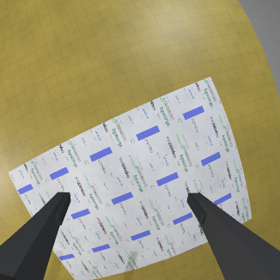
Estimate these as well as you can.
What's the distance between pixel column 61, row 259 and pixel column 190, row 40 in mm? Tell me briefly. Looks like 358mm.
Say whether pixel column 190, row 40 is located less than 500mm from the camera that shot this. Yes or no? Yes.
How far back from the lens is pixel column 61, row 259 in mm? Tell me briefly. About 227mm from the camera.
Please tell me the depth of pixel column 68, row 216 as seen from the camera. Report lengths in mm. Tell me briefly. It's roughly 221mm from the lens.
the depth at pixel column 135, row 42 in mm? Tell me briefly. The depth is 207mm.
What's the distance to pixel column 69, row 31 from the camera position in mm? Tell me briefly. Roughly 201mm from the viewpoint.
